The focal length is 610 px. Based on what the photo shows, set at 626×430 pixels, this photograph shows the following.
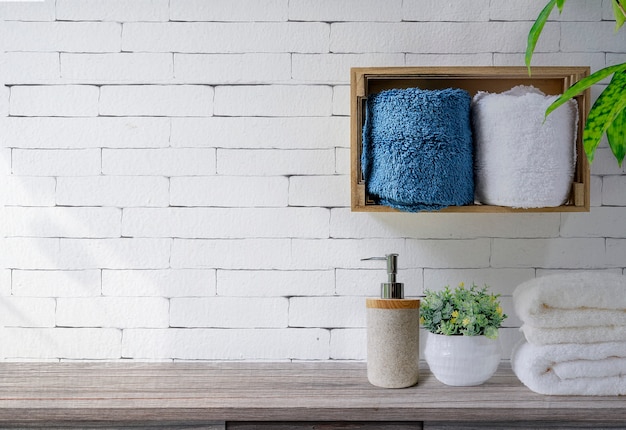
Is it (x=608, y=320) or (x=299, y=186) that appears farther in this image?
(x=299, y=186)

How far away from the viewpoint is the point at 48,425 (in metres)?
1.03

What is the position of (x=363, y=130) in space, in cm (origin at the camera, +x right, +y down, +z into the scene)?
(10, -17, 122)

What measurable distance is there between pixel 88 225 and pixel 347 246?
0.59 m

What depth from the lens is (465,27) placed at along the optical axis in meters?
1.35

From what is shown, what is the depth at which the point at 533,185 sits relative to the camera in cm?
116

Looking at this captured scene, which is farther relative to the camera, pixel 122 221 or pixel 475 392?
pixel 122 221

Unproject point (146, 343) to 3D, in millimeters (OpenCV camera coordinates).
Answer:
(-374, 289, 1363)

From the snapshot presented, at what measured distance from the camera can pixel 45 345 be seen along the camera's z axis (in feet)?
4.49

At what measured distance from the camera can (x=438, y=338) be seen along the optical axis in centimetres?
116

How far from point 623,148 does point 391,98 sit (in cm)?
44

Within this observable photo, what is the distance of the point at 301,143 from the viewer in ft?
4.47

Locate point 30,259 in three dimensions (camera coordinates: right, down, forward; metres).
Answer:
(-0.64, 0.10, 1.37)

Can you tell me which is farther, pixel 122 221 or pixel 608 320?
pixel 122 221

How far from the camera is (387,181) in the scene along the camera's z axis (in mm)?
1163

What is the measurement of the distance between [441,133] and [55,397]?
0.86 metres

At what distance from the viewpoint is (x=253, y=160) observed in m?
1.36

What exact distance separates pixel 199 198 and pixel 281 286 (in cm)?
27

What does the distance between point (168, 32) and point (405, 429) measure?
0.97 meters

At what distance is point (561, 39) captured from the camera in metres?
1.35

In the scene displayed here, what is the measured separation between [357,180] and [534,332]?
0.44 meters
